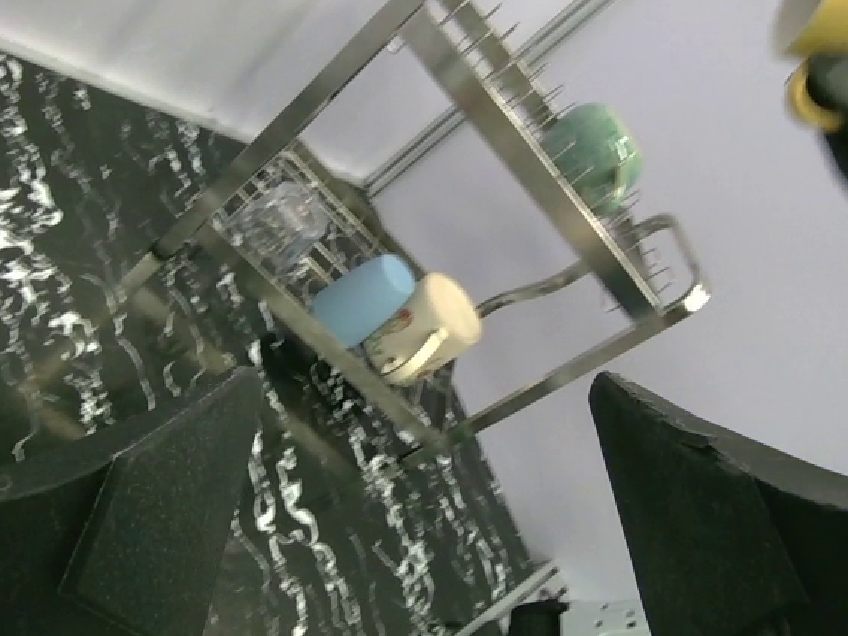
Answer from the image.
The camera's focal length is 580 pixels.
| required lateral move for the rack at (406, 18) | Left |
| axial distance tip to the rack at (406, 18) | 0.395 m |
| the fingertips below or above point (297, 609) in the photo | Above |
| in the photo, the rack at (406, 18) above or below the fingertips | Above |
